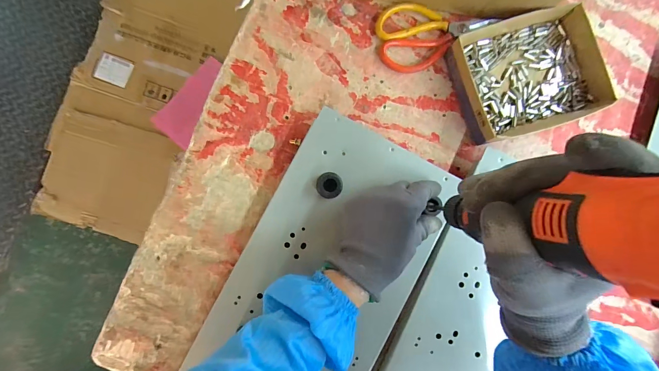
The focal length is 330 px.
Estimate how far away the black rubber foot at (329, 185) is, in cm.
37.9
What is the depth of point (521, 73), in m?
0.39
